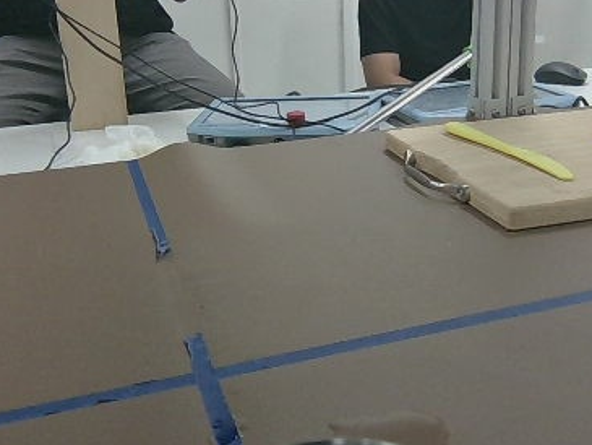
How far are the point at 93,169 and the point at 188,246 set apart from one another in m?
0.23

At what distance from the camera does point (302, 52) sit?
2733 mm

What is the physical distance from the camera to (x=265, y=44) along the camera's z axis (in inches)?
105.55

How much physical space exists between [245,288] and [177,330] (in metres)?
0.06

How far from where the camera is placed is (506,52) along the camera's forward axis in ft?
2.55

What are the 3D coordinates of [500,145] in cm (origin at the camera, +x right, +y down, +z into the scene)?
(17.6, -6.6, 64.2)

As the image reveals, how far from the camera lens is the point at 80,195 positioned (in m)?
0.64

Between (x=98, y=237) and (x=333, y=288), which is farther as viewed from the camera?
(x=98, y=237)

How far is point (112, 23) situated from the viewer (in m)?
1.26

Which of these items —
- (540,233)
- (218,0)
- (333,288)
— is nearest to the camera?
(333,288)

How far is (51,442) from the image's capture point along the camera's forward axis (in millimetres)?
331

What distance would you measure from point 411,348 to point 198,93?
3.992 feet

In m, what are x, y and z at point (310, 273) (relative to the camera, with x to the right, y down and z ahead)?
(0.009, 0.032, 0.475)

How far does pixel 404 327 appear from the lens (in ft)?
1.33

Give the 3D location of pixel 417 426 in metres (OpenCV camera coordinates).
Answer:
(0.052, 0.086, 0.327)

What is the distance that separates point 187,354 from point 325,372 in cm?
7.3

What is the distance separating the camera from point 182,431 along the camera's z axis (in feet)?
1.10

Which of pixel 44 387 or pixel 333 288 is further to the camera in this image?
pixel 333 288

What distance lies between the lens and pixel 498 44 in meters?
0.77

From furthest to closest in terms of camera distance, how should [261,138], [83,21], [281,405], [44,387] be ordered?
1. [83,21]
2. [261,138]
3. [44,387]
4. [281,405]

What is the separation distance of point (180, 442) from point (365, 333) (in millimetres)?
119

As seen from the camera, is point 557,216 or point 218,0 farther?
point 218,0

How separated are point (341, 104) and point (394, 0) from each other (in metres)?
0.73
